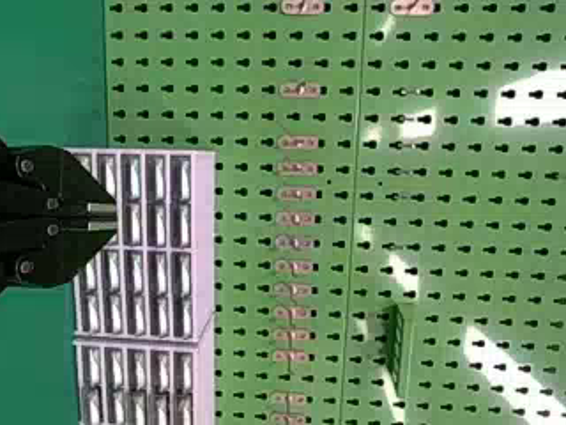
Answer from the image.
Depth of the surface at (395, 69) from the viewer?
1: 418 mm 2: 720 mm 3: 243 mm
2
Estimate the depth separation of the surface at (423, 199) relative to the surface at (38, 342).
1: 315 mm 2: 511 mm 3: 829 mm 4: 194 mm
4
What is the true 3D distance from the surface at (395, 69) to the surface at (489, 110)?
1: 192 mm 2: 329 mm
1
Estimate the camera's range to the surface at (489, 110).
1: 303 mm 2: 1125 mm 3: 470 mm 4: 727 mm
4
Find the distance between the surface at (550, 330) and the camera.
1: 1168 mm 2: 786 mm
2
